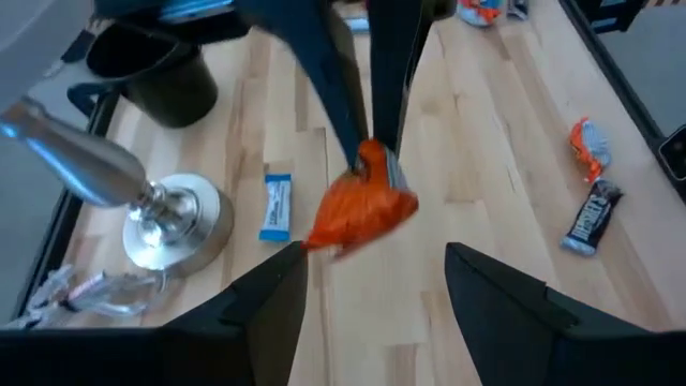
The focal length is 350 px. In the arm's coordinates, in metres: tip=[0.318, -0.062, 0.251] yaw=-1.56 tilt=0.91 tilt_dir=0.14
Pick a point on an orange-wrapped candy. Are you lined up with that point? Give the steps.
Orange-wrapped candy: at (368, 204)
Going straight down, the gripper lands at: (378, 256)
Gap right in the image: about -0.001 m
Gap up in the image: about 0.006 m
Image right, in the arm's axes = (cos(yaw), sin(yaw)) = (cos(-1.56), sin(-1.56)) = (0.011, -1.000)
Image up, in the arm's axes = (-sin(yaw), cos(yaw)) = (1.000, 0.011)
Move = gap right * image right + gap up * image up = -0.001 * (0.011, -1.000) + 0.006 * (1.000, 0.011) = (0.006, 0.001) m
Target = tip + move = (0.318, -0.062) + (0.006, 0.001) = (0.324, -0.061) m
Distance to move = sqrt(0.006^2 + 0.001^2) = 0.006 m
Lined up (within 0.02 m)? 0.006 < 0.02, so yes
